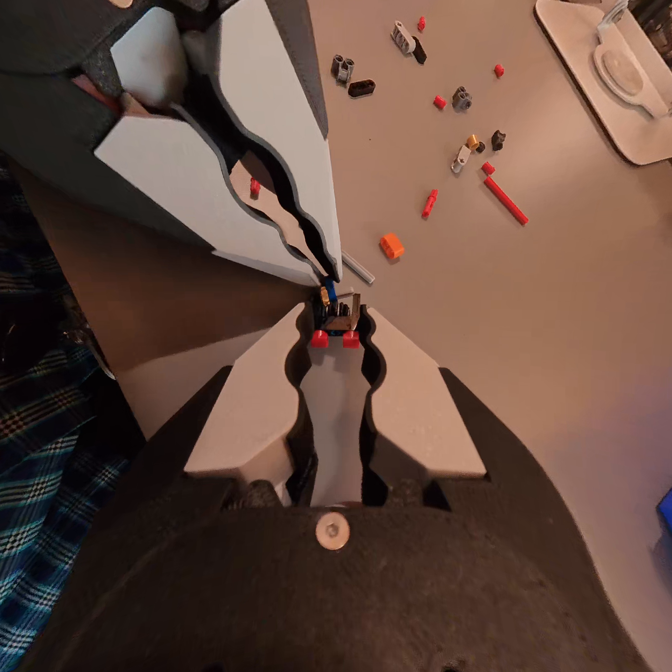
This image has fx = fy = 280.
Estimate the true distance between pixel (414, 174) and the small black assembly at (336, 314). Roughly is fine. My estimate is 134 mm.
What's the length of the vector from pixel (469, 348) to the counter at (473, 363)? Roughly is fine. I get 10 mm.
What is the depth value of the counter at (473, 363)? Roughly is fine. The camera is 179 mm from the counter at (473, 363).
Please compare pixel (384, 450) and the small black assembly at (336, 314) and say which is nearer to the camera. Pixel (384, 450).
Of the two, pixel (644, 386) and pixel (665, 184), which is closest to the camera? Should be pixel (644, 386).
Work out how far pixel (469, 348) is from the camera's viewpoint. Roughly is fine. I'd say 182 mm.
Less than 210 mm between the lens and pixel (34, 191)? yes
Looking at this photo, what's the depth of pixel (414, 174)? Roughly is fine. I'd say 204 mm.
